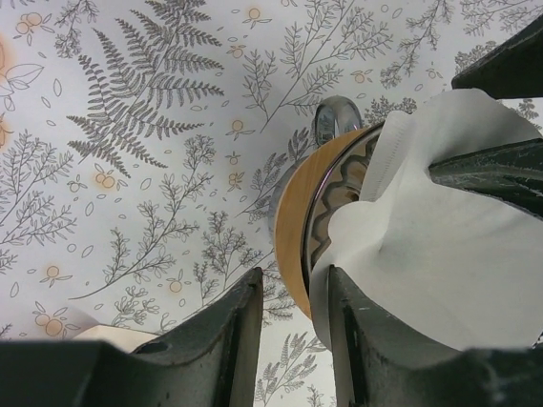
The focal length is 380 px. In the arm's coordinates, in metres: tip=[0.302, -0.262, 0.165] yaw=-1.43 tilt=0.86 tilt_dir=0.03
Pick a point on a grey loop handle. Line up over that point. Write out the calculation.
Grey loop handle: at (337, 118)
Going straight down, the gripper lands at: (283, 265)
Error right in the picture ≈ 0.035 m
Error up in the picture ≈ 0.086 m
Picture right, in the arm's axes = (cos(yaw), sin(yaw)) = (cos(-1.43), sin(-1.43)) = (0.140, -0.990)
Picture up, in the arm's axes = (-sin(yaw), cos(yaw)) = (0.990, 0.140)
Move = error right × picture right + error up × picture up = 0.035 × (0.140, -0.990) + 0.086 × (0.990, 0.140) = (0.090, -0.023) m
Target = tip + move = (0.302, -0.262) + (0.090, -0.023) = (0.392, -0.285) m
Length of the move = √(0.090² + (-0.023)²) = 0.093 m
Lined up already (within 0.02 m)? 0.093 ≥ 0.02, so no
